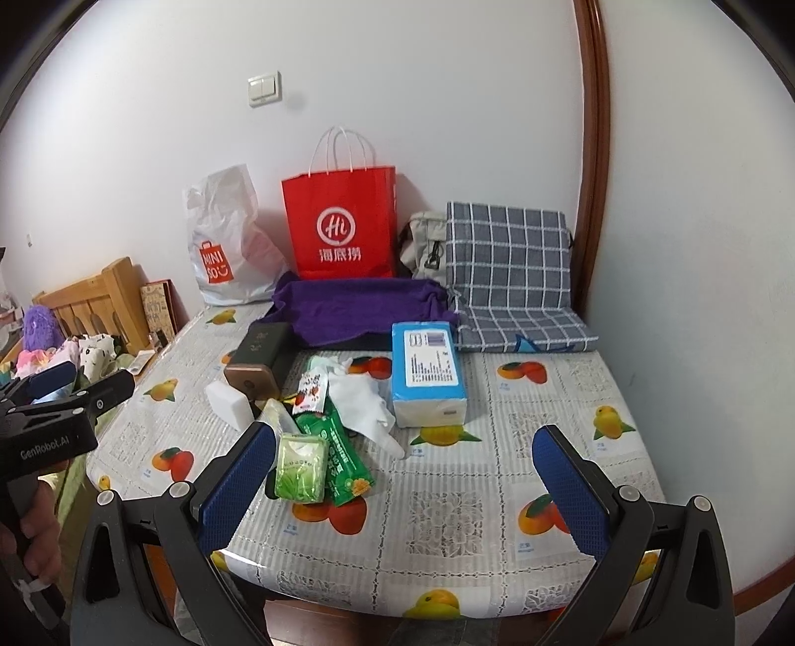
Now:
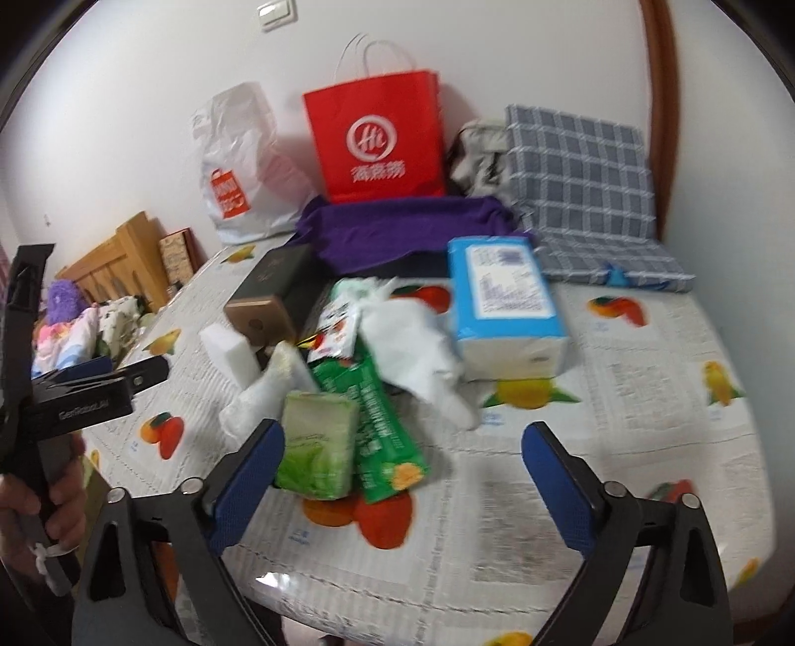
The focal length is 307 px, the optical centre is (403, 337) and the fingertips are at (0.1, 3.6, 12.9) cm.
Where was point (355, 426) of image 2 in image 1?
[326, 456]
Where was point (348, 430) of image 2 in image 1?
[322, 457]
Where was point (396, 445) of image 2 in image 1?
[354, 467]
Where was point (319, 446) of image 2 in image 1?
[304, 468]
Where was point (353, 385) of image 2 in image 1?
[324, 430]
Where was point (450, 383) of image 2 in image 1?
[388, 429]
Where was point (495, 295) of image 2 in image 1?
[421, 369]
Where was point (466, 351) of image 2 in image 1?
[398, 408]
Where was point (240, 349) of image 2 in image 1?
[242, 403]
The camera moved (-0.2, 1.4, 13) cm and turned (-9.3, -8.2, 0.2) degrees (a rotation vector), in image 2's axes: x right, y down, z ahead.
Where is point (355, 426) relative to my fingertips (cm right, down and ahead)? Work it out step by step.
In image 1: (326, 456)
Lens distortion: too large to triangulate
Estimated depth ≈ 21.0 cm
Right of the camera ≈ -3.4 cm
Down from the camera ≈ 6.3 cm
Offset = (right, down, depth) − fingertips = (-3.4, 6.3, 21.0) − (0.1, 3.6, 12.9) = (-3.5, 2.7, 8.1) cm
Would closing now pinch that exact spot? no
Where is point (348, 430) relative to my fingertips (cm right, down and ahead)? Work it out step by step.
In image 1: (322, 457)
Lens distortion: too large to triangulate
Estimated depth ≈ 20.4 cm
Right of the camera ≈ -3.9 cm
Down from the camera ≈ 6.4 cm
Offset = (right, down, depth) − fingertips = (-3.9, 6.4, 20.4) − (0.1, 3.6, 12.9) = (-4.0, 2.8, 7.5) cm
Would closing now pinch that exact spot? no
